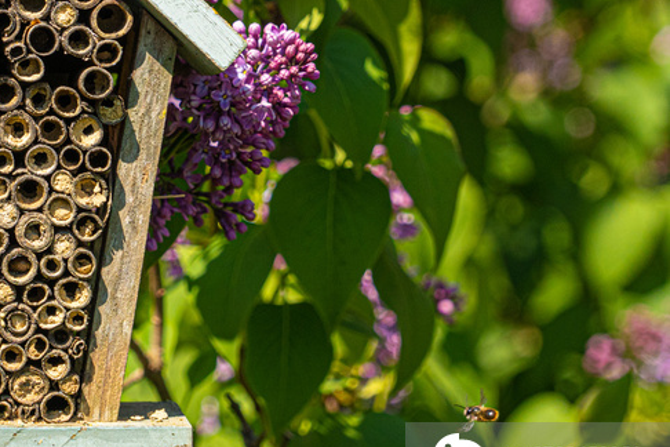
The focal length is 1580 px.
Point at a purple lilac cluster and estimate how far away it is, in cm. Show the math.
Position in the image: (228, 127)
Opposite edges: (156, 246), (291, 31)
Size in the image = √((291 − 156)² + (246 − 31)²) = 254 px
Real size ≈ 8.7 cm
Distance = focal length × real size ÷ size in the image = 1580 × 8.7 ÷ 254 = 54.1 cm
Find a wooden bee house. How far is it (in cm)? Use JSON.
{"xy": [4, 138], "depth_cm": 50.8}
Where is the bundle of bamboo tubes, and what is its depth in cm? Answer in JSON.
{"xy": [4, 166], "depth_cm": 51.0}
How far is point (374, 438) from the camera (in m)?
0.676
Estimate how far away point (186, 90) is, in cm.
54.3
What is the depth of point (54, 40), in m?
0.507
